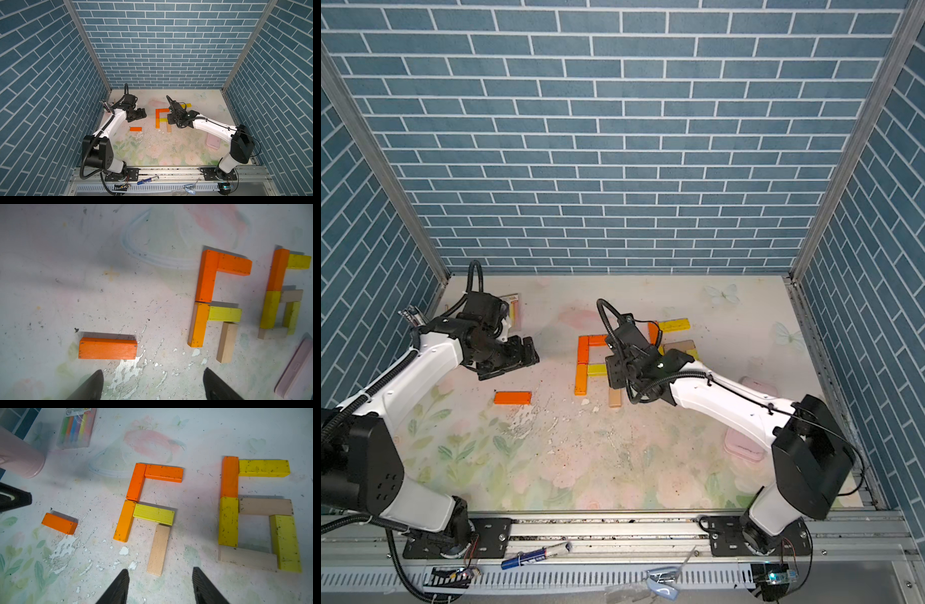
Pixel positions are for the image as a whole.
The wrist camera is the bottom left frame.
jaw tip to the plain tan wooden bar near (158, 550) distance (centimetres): 13.1
